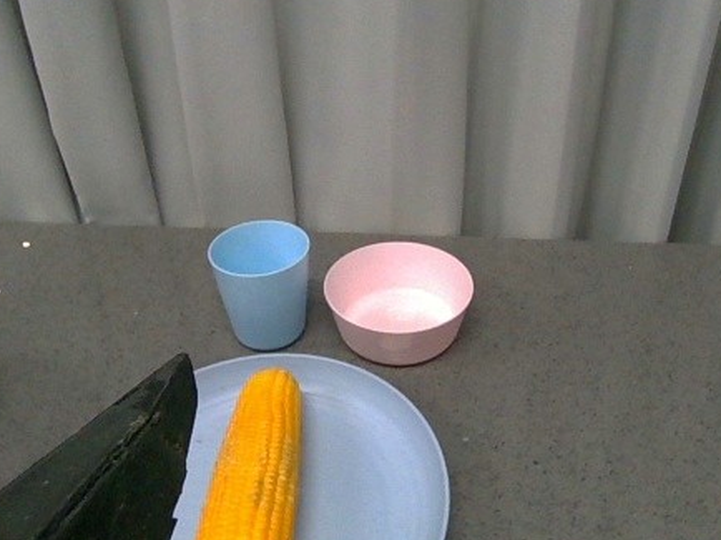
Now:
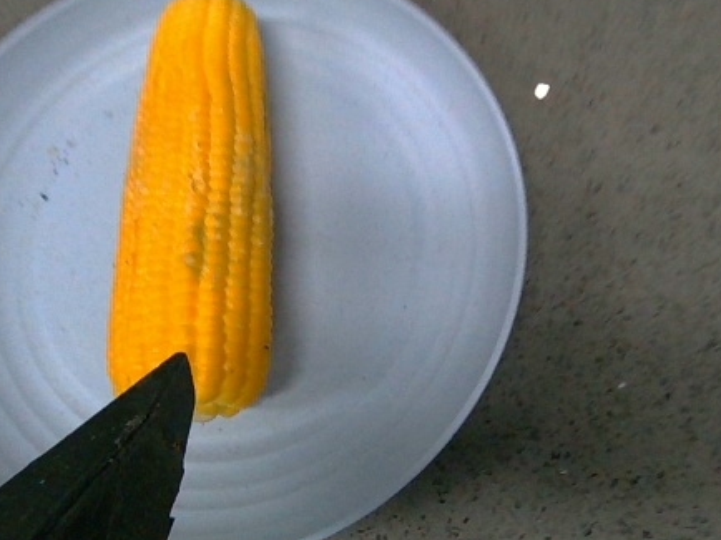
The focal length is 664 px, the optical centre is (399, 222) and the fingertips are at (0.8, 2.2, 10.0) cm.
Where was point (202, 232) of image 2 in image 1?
[262, 483]
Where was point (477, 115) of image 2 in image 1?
[425, 446]
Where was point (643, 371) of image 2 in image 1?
out of view
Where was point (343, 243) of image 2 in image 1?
[338, 521]
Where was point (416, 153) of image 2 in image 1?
[387, 469]
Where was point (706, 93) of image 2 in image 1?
[567, 443]
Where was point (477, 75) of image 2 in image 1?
[424, 420]
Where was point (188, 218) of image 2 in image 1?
[255, 475]
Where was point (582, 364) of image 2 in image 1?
out of view
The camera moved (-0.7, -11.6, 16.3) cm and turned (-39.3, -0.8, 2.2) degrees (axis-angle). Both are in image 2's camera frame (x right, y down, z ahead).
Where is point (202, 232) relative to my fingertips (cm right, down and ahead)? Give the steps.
In image 1: (262, 483)
Lens distortion: small
Corrected for the turn = (262, 483) rotated by (39.3, 0.8, -2.2) degrees = (276, 13)
Parallax in y = 13 - 232 = -219 px
Pixels from centre = 13 - 222 = -209 px
Depth = (focal length · move down - pixels from centre · move ahead) / parallax = (664 · (-11.6) - (-209) · 16.3) / (-219) = (-7702.4 - (-3406.7)) / (-219) = -4295.7 / (-219) = 19.6 cm
Right of the camera = (x - centre x) · depth / focal length = (202 - 399) · 19.6 / 664 = -5.8 cm
Down from the camera = (y - centre y) · depth / focal length = (232 - 222) · 19.6 / 664 = 0.3 cm
From the fingertips = (right, down, depth) - fingertips = (-5.8, 0.3, 19.6) - (0.8, 2.2, 10.0) = (-6.6, -1.9, 9.6) cm
Between the fingers? no
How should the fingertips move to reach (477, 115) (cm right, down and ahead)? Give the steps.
In image 1: (425, 446)
Lens distortion: small
Corrected for the turn = (425, 446) rotated by (39.3, 0.8, -2.2) degrees = (435, -30)
Parallax in y = -30 - 115 = -145 px
Pixels from centre = -30 - 222 = -252 px
Depth = (focal length · move down - pixels from centre · move ahead) / parallax = (664 · (-11.6) - (-252) · 16.3) / (-145) = (-7702.4 - (-4107.6)) / (-145) = -3594.8 / (-145) = 24.8 cm
Right of the camera = (x - centre x) · depth / focal length = (477 - 399) · 24.8 / 664 = 2.9 cm
Down from the camera = (y - centre y) · depth / focal length = (115 - 222) · 24.8 / 664 = -4.0 cm
From the fingertips = (right, down, depth) - fingertips = (2.9, -4.0, 24.8) - (0.8, 2.2, 10.0) = (2.1, -6.2, 14.8) cm
Between the fingers? no
